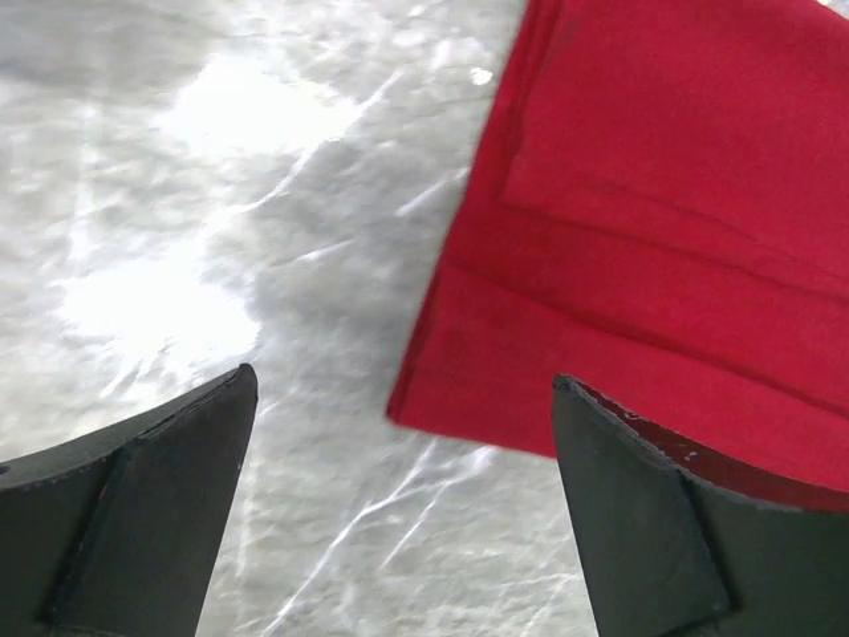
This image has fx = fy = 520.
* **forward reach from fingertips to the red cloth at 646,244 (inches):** 4.2
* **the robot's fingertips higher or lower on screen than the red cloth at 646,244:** lower
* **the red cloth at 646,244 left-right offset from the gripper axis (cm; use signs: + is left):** -11.2
